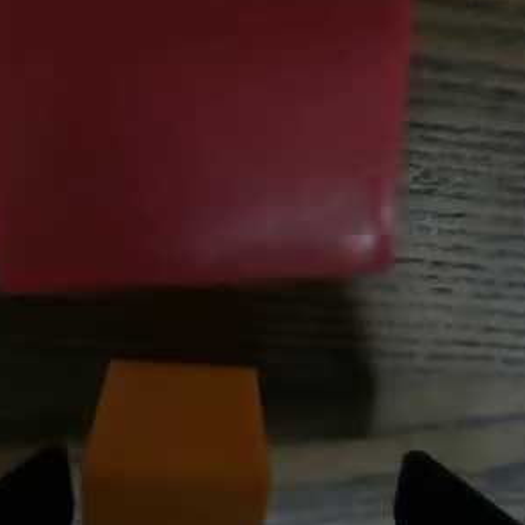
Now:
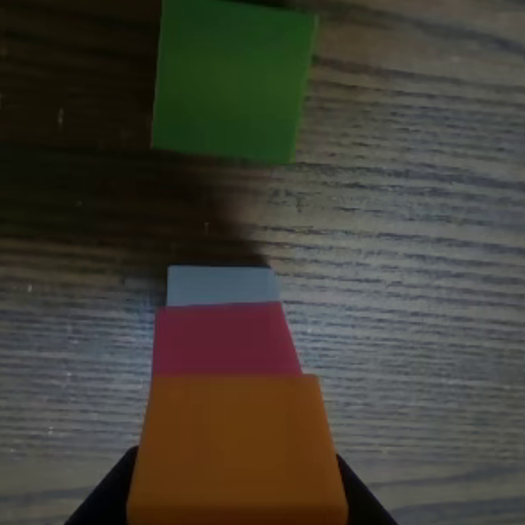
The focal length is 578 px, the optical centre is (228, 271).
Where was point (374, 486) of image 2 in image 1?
[477, 423]
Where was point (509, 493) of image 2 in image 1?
out of view
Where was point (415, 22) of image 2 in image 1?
out of view
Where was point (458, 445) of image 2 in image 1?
out of view
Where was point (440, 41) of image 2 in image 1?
out of view
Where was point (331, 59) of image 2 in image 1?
out of view
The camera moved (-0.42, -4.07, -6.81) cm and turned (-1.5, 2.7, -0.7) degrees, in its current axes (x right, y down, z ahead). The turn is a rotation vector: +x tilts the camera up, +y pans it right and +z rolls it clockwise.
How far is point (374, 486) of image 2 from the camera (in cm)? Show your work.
Same point in image 1: (477, 423)
Lens distortion: small
Corrected for the turn = (477, 423) rotated by (1.5, -2.7, 0.7) degrees = (442, 407)
Disparity in y = 407 - 486 = -79 px
Pixels from centre = 407 - 271 = 136 px
Depth = (focal length · move down - pixels from centre · move ahead) / disparity = (578 · (-4.07) - 136 · (-6.81)) / (-79) = (-2352.46 - (-926.16)) / (-79) = -1426.3 / (-79) = 18.1 cm
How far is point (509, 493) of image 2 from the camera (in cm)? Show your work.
Same point in image 1: out of view, so can't triangulate
Depth ≈ 18.6 cm
